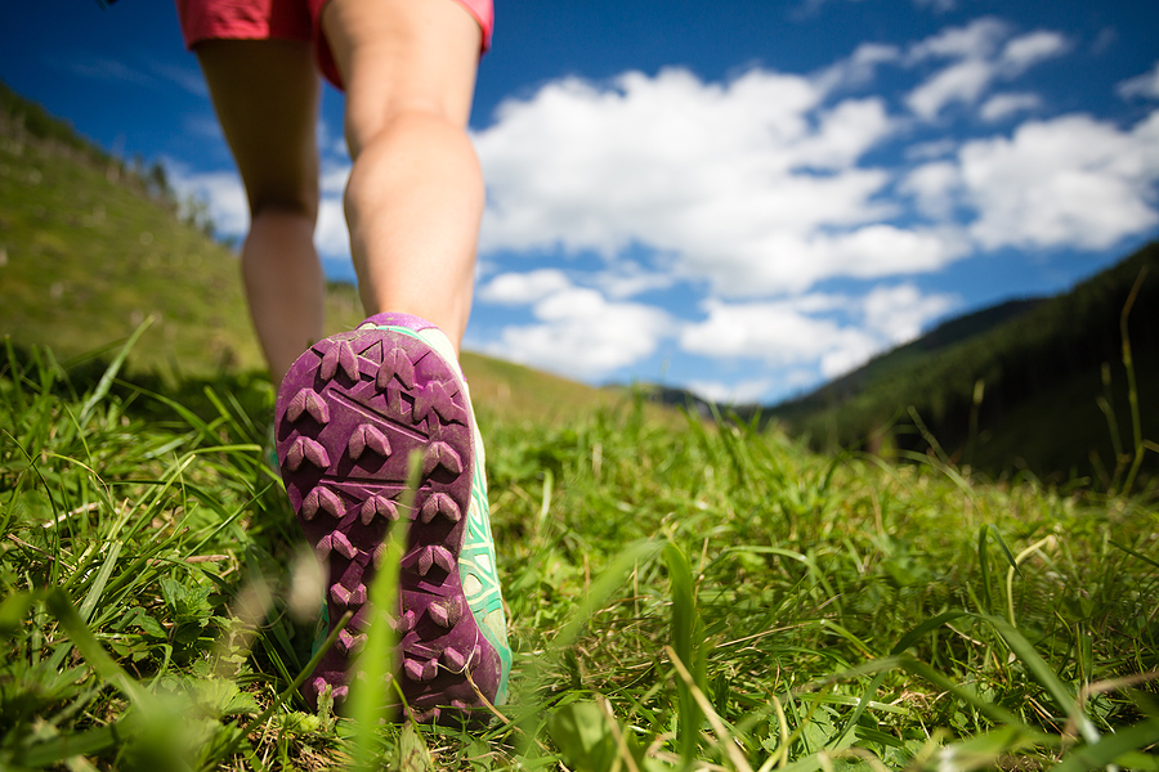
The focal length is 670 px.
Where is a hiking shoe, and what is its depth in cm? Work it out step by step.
Pixel: (359, 503)
Opposite edges: (356, 330), (448, 719)
Size in pixels = sqrt((448 - 356)**2 + (719 - 330)**2) = 400 px
Actual size ~ 21.5 cm
Distance = focal length * actual size / size in pixels = 670 * 21.5 / 400 = 36.0 cm
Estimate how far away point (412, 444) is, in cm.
36.2
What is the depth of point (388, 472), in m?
0.360
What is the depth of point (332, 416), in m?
0.359
